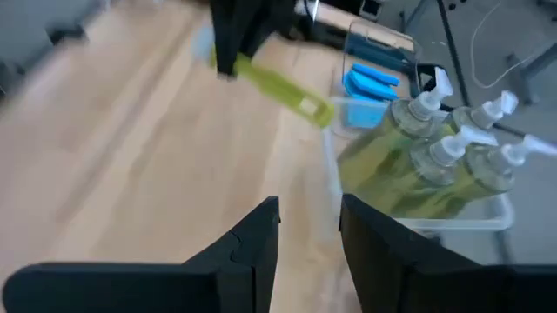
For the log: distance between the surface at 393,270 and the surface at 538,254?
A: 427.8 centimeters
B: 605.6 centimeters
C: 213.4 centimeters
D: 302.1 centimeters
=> C
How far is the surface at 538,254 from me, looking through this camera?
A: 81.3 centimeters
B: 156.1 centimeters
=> B
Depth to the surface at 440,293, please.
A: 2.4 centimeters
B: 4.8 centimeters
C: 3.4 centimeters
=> B
